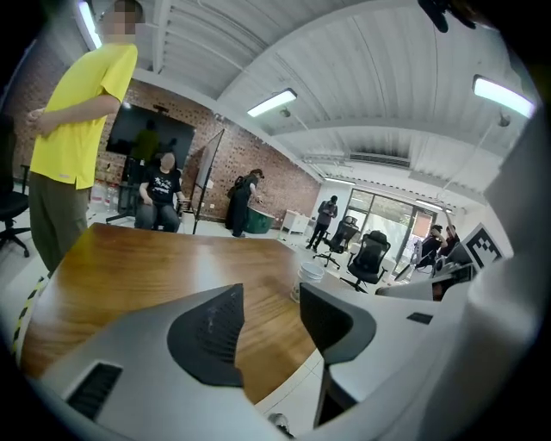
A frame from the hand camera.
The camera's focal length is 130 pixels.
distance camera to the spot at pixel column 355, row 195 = 5.2 m
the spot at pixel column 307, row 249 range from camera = 3.6 m
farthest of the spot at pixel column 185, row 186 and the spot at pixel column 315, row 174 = the spot at pixel column 315, row 174
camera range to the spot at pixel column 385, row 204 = 4.3 m
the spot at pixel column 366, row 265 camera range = 2.0 m
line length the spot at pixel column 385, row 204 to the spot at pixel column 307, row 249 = 3.9 m
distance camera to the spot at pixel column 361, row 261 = 2.1 m
